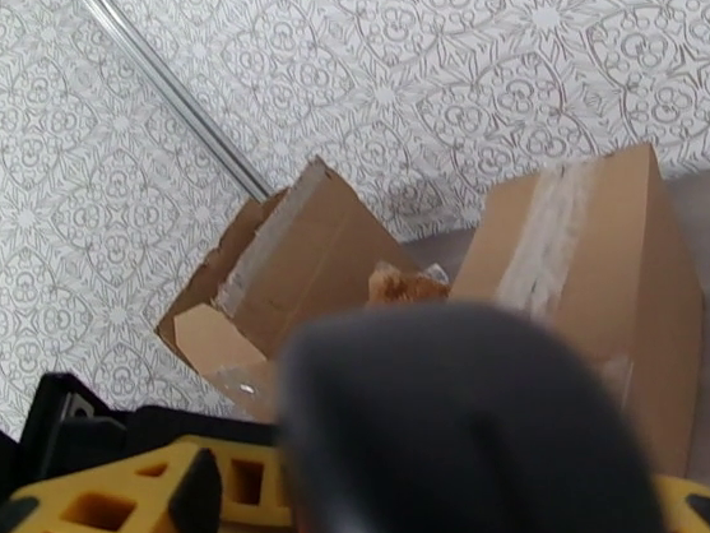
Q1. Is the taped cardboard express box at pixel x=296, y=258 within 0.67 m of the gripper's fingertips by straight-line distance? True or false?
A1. True

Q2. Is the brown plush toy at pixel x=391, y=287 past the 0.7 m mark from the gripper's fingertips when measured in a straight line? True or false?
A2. False

